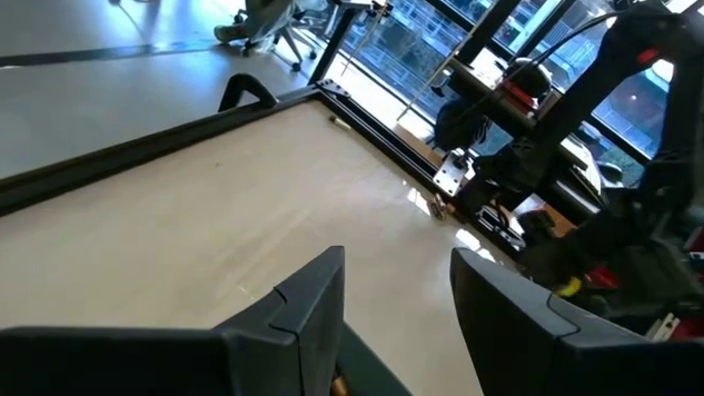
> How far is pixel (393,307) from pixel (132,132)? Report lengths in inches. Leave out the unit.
58.4
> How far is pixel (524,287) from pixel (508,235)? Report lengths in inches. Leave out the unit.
26.2
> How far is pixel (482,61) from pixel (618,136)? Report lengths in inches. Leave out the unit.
91.2
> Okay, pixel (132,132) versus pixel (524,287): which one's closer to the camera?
pixel (524,287)
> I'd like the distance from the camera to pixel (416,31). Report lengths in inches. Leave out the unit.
125.6
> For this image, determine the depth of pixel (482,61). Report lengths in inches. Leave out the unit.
42.1
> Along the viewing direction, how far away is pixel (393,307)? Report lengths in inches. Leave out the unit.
17.1
